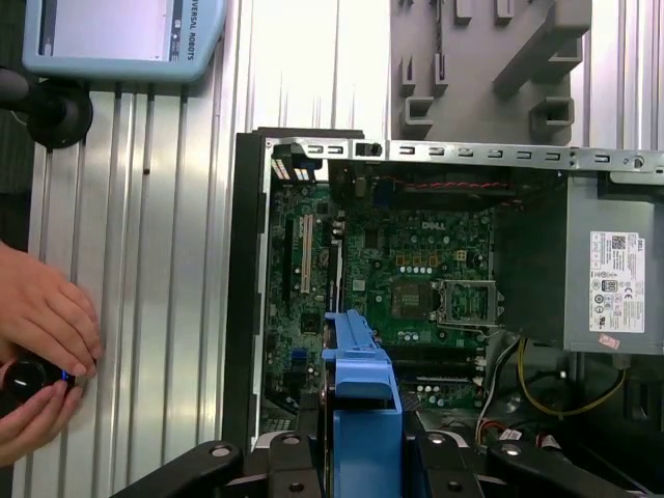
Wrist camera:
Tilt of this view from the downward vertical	4 degrees
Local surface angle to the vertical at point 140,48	89 degrees
